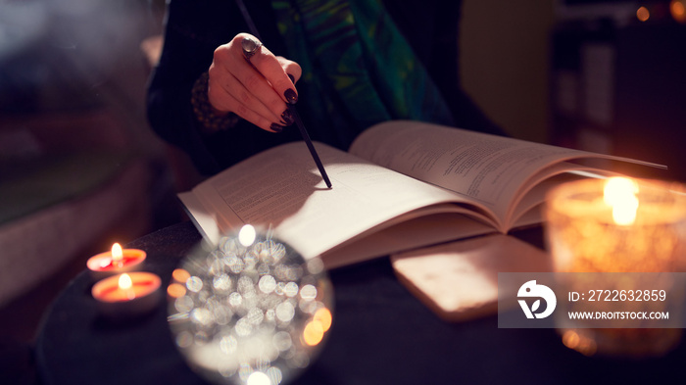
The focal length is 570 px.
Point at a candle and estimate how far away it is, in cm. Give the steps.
Location: (127, 294)
Edge pixels: (95, 299), (159, 289)
Span in the image = √((159 - 95)² + (299 - 289)²) = 65 px
True span ≈ 3.8 cm
Distance from the camera = focal length · true span / span in the image = 570 · 3.8 / 65 = 33.3 cm
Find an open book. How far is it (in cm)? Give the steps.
Location: (387, 191)
Edge pixels: (187, 211), (650, 164)
Span in the image = √((650 - 187)² + (211 - 164)²) = 465 px
True span ≈ 35.5 cm
Distance from the camera = focal length · true span / span in the image = 570 · 35.5 / 465 = 43.5 cm
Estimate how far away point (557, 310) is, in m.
0.321
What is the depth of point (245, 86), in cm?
50.7
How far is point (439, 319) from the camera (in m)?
0.329
